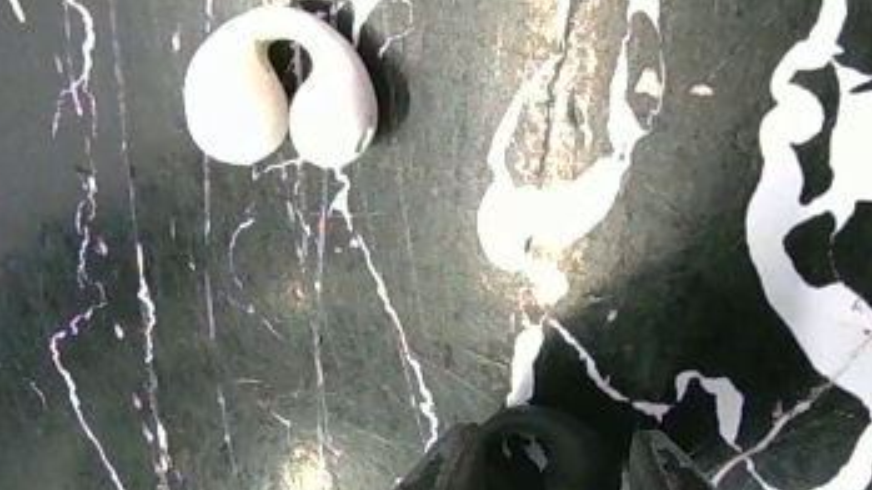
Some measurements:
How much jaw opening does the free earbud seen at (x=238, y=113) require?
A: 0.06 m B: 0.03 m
B
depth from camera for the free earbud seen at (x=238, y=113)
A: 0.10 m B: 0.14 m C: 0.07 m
B
